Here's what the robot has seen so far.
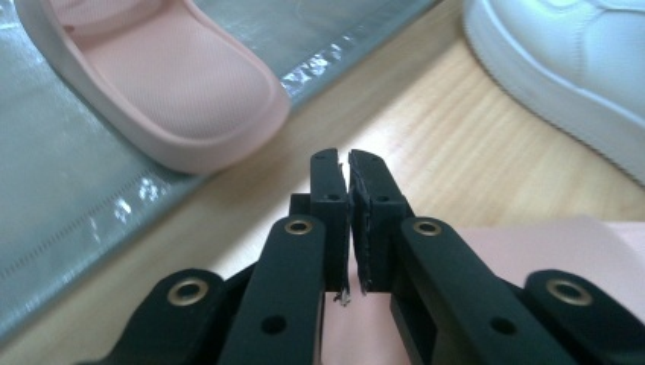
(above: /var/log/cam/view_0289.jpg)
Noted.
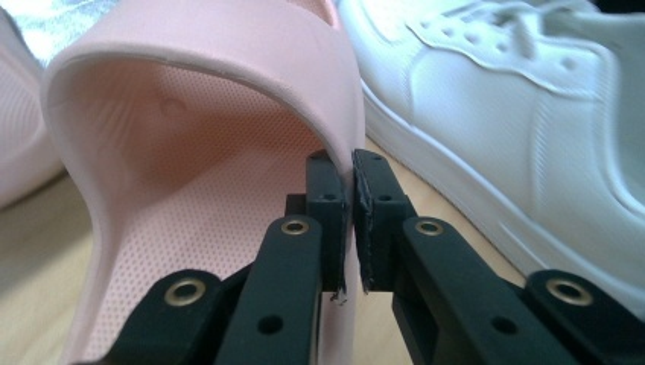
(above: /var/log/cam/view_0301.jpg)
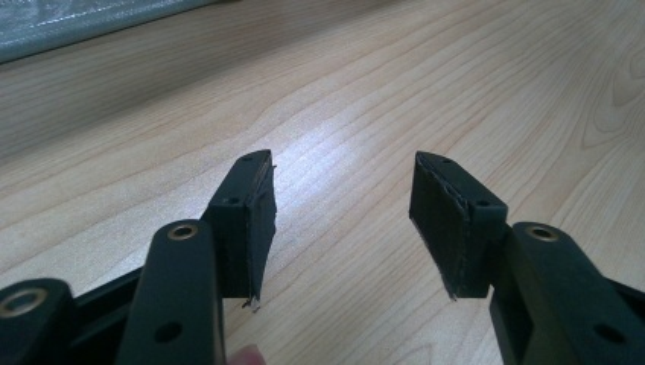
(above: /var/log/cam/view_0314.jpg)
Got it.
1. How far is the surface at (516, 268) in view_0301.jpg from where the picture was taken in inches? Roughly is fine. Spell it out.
eight inches
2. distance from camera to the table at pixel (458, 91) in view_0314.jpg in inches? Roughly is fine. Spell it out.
eight inches
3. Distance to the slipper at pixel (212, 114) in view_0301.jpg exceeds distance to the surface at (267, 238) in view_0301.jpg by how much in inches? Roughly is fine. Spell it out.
four inches
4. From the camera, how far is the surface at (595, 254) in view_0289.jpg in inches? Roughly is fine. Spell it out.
seven inches
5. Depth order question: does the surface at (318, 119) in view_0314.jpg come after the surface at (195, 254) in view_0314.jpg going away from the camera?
yes
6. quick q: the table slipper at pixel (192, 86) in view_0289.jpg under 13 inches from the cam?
yes
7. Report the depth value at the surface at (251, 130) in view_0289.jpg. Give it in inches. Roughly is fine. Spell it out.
seven inches
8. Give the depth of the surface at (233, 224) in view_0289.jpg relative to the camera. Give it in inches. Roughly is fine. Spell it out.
seven inches
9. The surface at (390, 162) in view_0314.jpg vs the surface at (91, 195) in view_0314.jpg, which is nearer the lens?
the surface at (91, 195) in view_0314.jpg
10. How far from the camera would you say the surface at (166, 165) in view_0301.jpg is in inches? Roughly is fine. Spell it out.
six inches
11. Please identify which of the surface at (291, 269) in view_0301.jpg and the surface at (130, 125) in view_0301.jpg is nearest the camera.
the surface at (291, 269) in view_0301.jpg
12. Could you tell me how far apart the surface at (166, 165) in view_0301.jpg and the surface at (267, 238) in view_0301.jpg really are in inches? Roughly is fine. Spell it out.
five inches
